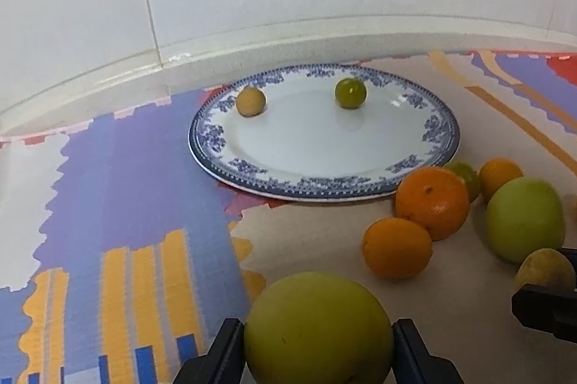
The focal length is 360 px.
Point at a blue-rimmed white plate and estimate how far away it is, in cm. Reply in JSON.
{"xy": [307, 147], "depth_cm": 26.3}
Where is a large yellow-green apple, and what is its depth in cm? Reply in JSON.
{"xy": [316, 332], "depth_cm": 10.0}
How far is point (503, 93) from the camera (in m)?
0.347
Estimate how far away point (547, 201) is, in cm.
16.0
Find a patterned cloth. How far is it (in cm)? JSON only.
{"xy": [91, 262], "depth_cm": 19.3}
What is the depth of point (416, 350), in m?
0.099
